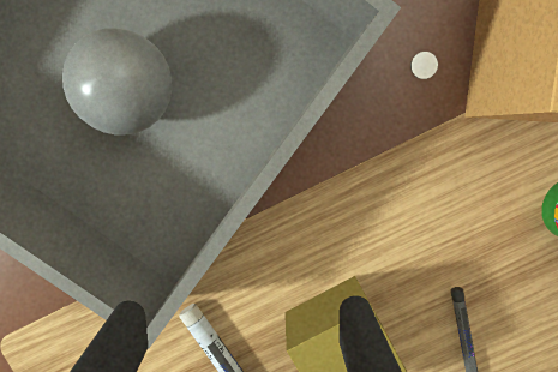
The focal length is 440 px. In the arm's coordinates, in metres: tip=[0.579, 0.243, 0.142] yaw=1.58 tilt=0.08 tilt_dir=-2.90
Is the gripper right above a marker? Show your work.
Marker: pixel (222, 359)
Going straight down, the gripper lands at: (261, 218)
Error right in the picture ≈ -0.030 m
Error up in the picture ≈ -0.099 m
Picture right, in the arm's axes = (cos(yaw), sin(yaw)) = (cos(1.58), sin(1.58)) = (-0.009, 1.000)
Picture up, in the arm's axes = (-sin(yaw), cos(yaw)) = (-1.000, -0.009)
Move = error right × picture right + error up × picture up = -0.030 × (-0.009, 1.000) + (-0.099) × (-1.000, -0.009) = (0.099, -0.029) m
Goal = tip + move = (0.579, 0.243) + (0.099, -0.029) = (0.678, 0.214) m
Distance to move = √(0.099² + (-0.029)²) = 0.103 m
Lined up (within 0.02 m)? 0.103 ≥ 0.02, so no
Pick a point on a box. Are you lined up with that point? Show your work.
Box: pixel (546, 30)
Going straight down, the gripper lands at: (261, 218)
Error right in the picture ≈ 0.144 m
Error up in the picture ≈ 0.108 m
Picture right, in the arm's axes = (cos(yaw), sin(yaw)) = (cos(1.58), sin(1.58)) = (-0.009, 1.000)
Picture up, in the arm's axes = (-sin(yaw), cos(yaw)) = (-1.000, -0.009)
Move = error right × picture right + error up × picture up = 0.144 × (-0.009, 1.000) + 0.108 × (-1.000, -0.009) = (-0.109, 0.143) m
Goal = tip + move = (0.579, 0.243) + (-0.109, 0.143) = (0.470, 0.386) m
Distance to move = √((-0.109)² + 0.143²) = 0.180 m
Lined up (within 0.02 m)? 0.180 ≥ 0.02, so no
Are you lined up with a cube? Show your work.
Cube: pixel (324, 349)
Going straight down, the gripper lands at: (261, 218)
Error right in the picture ≈ 0.038 m
Error up in the picture ≈ -0.069 m
Picture right, in the arm's axes = (cos(yaw), sin(yaw)) = (cos(1.58), sin(1.58)) = (-0.009, 1.000)
Picture up, in the arm's axes = (-sin(yaw), cos(yaw)) = (-1.000, -0.009)
Move = error right × picture right + error up × picture up = 0.038 × (-0.009, 1.000) + (-0.069) × (-1.000, -0.009) = (0.069, 0.039) m
Goal = tip + move = (0.579, 0.243) + (0.069, 0.039) = (0.648, 0.282) m
Distance to move = √(0.069² + 0.039²) = 0.079 m
Lined up (within 0.02 m)? 0.079 ≥ 0.02, so no
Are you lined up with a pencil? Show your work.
Pencil: pixel (466, 339)
Going straight down, the gripper lands at: (261, 218)
Error right in the picture ≈ 0.145 m
Error up in the picture ≈ -0.089 m
Picture right, in the arm's axes = (cos(yaw), sin(yaw)) = (cos(1.58), sin(1.58)) = (-0.009, 1.000)
Picture up, in the arm's axes = (-sin(yaw), cos(yaw)) = (-1.000, -0.009)
Move = error right × picture right + error up × picture up = 0.145 × (-0.009, 1.000) + (-0.089) × (-1.000, -0.009) = (0.088, 0.146) m
Goal = tip + move = (0.579, 0.243) + (0.088, 0.146) = (0.667, 0.389) m
Distance to move = √(0.088² + 0.146²) = 0.170 m
Lined up (within 0.02 m)? 0.170 ≥ 0.02, so no
